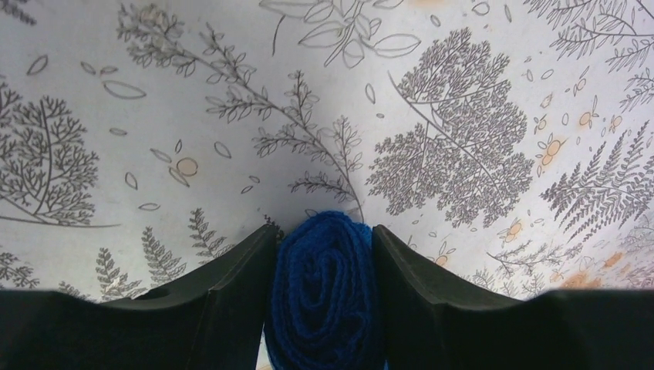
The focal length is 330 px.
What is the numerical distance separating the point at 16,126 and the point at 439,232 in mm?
192

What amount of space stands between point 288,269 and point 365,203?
0.050 metres

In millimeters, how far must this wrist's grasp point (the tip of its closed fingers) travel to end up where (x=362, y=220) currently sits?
28

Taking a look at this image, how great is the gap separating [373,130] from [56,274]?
136 millimetres

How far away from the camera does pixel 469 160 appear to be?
17.6 cm

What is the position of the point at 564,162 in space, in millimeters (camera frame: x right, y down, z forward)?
(150, -16, 210)

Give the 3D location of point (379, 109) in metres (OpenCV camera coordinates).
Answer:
(0.022, -0.033, 0.140)

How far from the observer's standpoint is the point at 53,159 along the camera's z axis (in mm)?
104

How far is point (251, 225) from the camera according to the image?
0.145 metres

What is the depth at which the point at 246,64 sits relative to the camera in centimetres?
11.2

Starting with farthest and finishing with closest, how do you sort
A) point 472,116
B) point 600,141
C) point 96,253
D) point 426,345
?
1. point 600,141
2. point 472,116
3. point 96,253
4. point 426,345

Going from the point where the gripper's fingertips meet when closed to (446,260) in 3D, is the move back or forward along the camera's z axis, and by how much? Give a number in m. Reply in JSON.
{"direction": "forward", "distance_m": 0.065}

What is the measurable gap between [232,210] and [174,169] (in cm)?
2.8

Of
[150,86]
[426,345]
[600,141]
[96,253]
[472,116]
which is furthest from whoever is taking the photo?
[600,141]

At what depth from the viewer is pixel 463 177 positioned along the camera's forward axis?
18.1cm

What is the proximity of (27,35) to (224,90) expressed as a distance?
0.052m

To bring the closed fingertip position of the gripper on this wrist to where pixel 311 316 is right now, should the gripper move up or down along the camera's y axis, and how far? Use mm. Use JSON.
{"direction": "down", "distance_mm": 31}

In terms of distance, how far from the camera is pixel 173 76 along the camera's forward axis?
0.106m

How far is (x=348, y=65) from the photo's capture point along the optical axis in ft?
0.412

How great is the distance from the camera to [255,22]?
107 mm

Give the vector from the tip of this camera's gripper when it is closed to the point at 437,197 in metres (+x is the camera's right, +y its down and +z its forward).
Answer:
(0.062, -0.014, 0.032)

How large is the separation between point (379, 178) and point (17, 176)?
0.441 ft

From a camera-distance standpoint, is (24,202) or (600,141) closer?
(24,202)

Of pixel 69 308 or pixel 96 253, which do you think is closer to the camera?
pixel 69 308

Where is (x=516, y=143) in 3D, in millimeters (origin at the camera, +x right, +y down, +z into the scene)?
(105, -25, 184)

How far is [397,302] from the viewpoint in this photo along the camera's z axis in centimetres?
9.2
